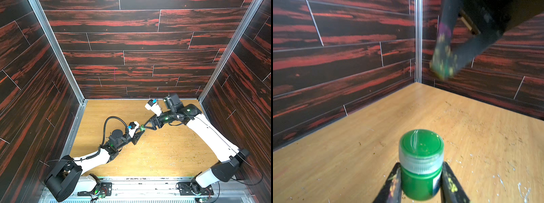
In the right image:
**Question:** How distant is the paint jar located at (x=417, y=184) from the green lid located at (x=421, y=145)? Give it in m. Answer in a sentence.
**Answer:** The paint jar located at (x=417, y=184) lies at a distance from the green lid located at (x=421, y=145) of about 0.023 m.

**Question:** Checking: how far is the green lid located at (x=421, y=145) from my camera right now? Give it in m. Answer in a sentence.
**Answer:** From the viewpoint of this photo, the green lid located at (x=421, y=145) is 0.077 m away.

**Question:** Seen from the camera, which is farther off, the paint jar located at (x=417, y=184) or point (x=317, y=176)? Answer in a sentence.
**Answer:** In this photo, of the paint jar located at (x=417, y=184) and point (x=317, y=176), the more distant one is point (x=317, y=176).

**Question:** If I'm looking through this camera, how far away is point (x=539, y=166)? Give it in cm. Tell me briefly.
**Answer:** From the lens, point (x=539, y=166) is about 28.1 cm away.

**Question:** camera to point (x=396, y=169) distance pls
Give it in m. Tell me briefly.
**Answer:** Point (x=396, y=169) lies at roughly 0.085 m from the camera.

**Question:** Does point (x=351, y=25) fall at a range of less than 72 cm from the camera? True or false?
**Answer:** true

